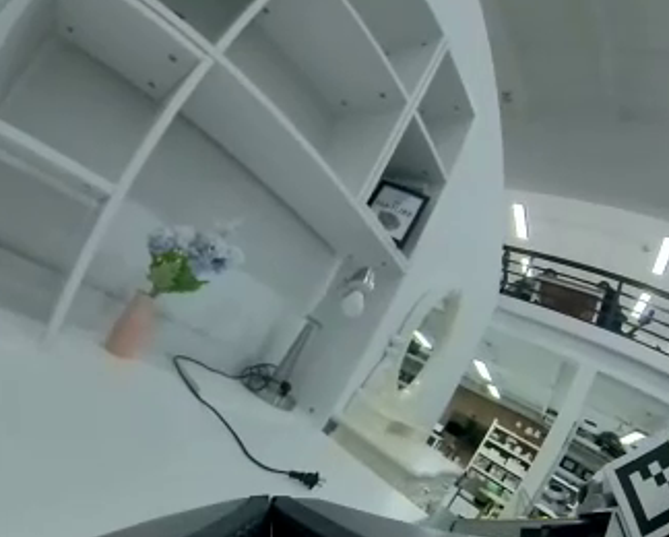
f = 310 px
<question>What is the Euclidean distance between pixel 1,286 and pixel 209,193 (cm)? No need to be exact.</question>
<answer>49</answer>
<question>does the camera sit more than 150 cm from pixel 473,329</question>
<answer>yep</answer>
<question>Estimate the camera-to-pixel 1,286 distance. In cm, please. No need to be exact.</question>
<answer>38</answer>
